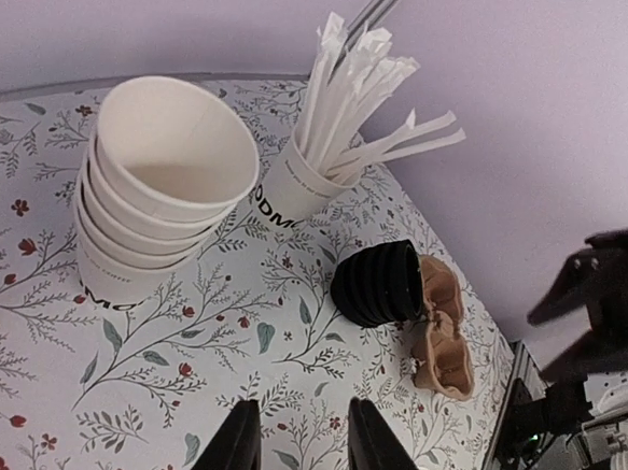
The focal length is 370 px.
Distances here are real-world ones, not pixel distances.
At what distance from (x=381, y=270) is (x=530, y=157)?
43.1 centimetres

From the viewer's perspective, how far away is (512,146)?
598mm

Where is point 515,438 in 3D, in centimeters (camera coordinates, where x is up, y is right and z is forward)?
(-34.1, 33.9, 48.9)

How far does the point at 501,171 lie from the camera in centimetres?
62.4

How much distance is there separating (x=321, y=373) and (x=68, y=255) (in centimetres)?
26.6

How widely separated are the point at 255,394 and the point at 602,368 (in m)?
0.283

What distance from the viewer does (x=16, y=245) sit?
0.233 meters

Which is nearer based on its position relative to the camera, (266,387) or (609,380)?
(266,387)

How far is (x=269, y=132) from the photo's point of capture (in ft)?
1.712

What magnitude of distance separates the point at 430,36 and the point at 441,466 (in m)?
0.716

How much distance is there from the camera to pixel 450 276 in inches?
21.22

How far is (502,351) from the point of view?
0.621m

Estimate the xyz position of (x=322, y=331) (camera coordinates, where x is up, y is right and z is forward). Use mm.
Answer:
(-105, 10, 390)

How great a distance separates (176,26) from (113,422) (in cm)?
45.3

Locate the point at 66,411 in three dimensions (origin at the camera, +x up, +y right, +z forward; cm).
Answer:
(-12.8, -17.7, 20.1)

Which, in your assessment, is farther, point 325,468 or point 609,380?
point 609,380

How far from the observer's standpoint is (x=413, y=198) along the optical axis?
747mm

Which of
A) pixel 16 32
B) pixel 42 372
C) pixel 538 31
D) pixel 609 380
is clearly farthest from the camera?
pixel 538 31

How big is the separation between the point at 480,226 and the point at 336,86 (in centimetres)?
53.3

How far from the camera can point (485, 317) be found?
0.641 m

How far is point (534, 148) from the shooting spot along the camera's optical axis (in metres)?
0.575

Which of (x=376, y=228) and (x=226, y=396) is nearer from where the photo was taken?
(x=226, y=396)

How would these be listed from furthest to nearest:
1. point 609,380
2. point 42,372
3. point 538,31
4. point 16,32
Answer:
1. point 538,31
2. point 609,380
3. point 16,32
4. point 42,372
